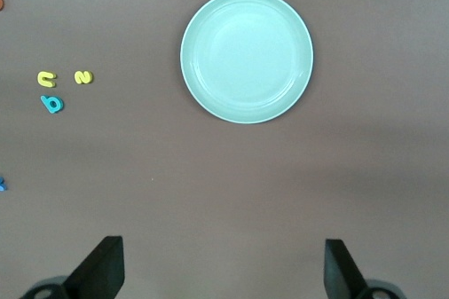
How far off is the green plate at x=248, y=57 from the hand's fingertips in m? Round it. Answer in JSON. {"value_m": 0.40}
